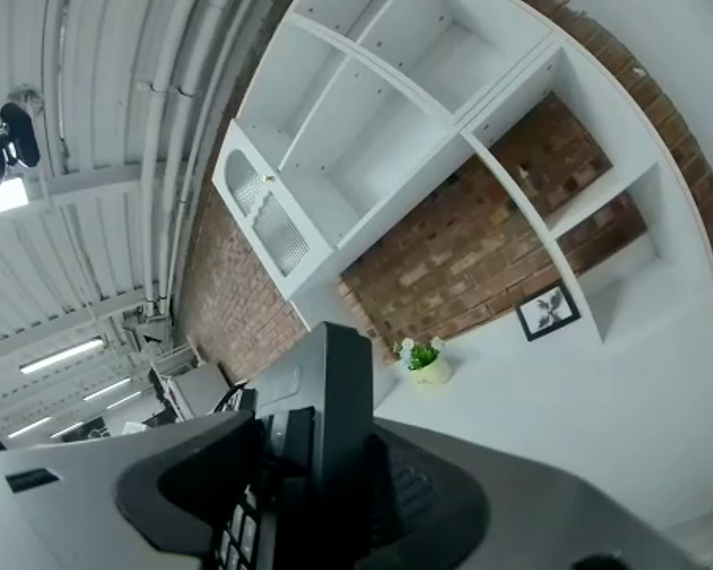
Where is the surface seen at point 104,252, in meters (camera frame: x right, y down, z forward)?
(-2.406, -0.363, 1.523)

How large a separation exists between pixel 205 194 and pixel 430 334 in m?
1.748

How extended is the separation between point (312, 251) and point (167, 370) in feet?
9.508

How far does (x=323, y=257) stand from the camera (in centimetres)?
65.8

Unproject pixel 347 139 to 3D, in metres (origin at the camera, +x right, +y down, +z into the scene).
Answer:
(-0.016, -0.476, 0.723)

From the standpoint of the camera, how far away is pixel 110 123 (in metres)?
0.844

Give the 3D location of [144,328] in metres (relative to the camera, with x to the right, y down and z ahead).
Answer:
(-3.097, 0.624, 2.611)

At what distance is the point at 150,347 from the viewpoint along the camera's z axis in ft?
9.744

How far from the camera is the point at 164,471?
0.132 ft

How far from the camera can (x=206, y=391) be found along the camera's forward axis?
2065mm

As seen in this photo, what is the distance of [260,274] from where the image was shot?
4.606ft

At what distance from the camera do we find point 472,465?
63mm

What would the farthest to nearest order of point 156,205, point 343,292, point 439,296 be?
point 156,205
point 343,292
point 439,296

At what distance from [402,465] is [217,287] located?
2104 mm

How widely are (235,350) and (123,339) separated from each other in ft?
8.822

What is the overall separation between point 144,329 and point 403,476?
4.106m

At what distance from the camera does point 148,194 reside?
3.866ft

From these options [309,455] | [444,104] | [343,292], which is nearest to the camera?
[309,455]

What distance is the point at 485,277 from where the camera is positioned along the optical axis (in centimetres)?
75.4

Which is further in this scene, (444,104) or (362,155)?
(362,155)

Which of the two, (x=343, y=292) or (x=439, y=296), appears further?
(x=343, y=292)

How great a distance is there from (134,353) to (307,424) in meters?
4.776

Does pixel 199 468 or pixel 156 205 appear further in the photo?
pixel 156 205
